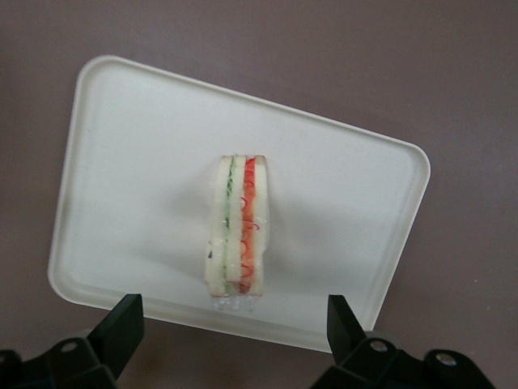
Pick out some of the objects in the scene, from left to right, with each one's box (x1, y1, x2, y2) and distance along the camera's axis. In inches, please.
white tray: [49, 56, 430, 351], 12.9 in
wrapped sandwich: [205, 156, 269, 309], 10.8 in

